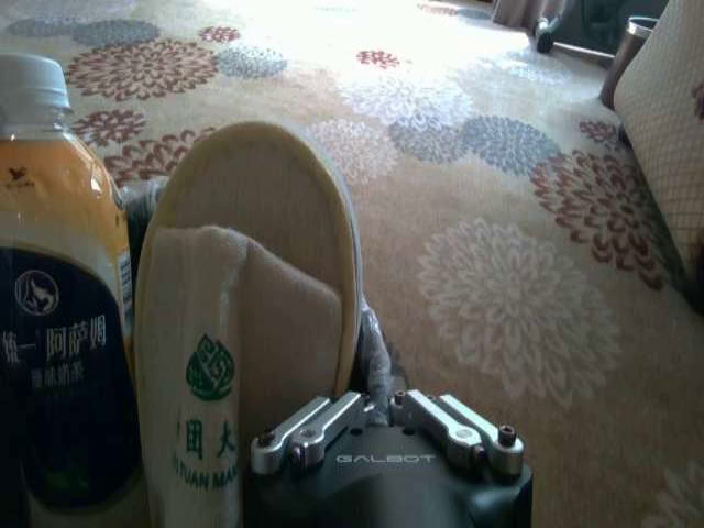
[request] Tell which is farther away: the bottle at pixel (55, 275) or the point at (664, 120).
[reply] The more distant is the point at (664, 120).
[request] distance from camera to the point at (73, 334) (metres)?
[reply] I'd estimate 0.169m.
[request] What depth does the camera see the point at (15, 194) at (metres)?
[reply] The camera is 0.155m from the point at (15, 194).
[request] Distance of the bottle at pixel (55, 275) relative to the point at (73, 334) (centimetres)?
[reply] 2.2cm or so.
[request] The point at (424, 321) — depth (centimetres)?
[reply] Roughly 74.9cm.
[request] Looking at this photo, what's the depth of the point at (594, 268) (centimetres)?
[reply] 90.0cm, roughly.
